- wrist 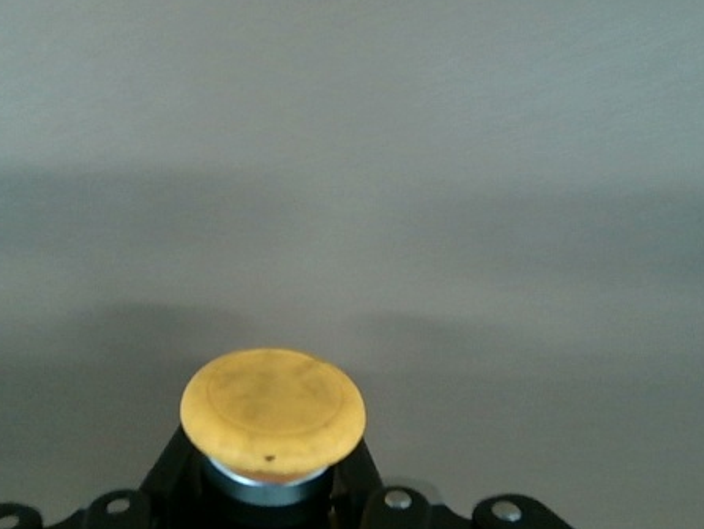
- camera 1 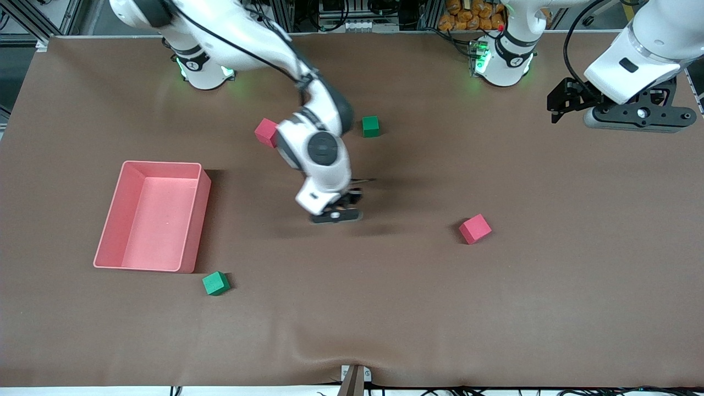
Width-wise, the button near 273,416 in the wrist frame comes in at 0.038 m.
